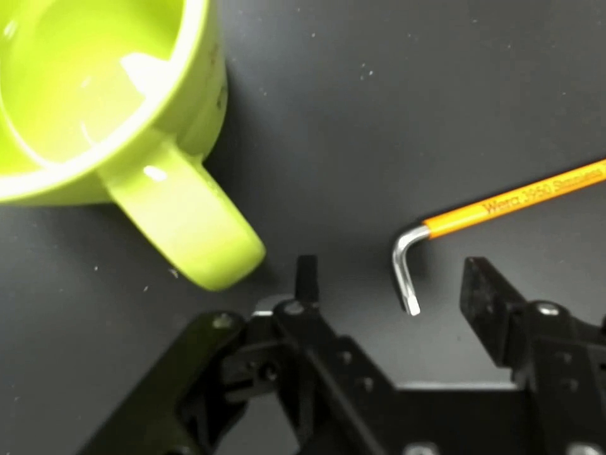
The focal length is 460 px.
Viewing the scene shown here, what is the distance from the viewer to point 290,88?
181 mm

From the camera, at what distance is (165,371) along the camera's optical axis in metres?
0.099

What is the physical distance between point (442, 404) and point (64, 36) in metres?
0.170

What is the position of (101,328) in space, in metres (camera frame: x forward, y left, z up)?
(0.178, 0.077, -0.039)

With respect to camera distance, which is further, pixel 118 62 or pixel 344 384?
pixel 118 62

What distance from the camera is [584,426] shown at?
7.4 centimetres

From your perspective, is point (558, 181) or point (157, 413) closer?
point (157, 413)

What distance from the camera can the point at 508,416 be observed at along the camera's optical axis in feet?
0.288

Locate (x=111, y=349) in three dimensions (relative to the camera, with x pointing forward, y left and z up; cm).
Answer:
(17.9, 7.4, -4.7)

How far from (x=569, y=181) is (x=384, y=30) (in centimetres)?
9.9

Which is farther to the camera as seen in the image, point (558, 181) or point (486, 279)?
point (558, 181)

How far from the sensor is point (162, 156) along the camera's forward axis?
0.100 m

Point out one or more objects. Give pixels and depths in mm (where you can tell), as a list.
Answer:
- mug [190, 126]
- wrench [561, 183]: 191 mm

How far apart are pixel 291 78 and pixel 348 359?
0.121 m

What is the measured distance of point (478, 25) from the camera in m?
0.188

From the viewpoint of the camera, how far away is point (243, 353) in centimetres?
11.4

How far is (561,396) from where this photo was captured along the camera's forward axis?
0.083 meters

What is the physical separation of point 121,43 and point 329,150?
0.281ft
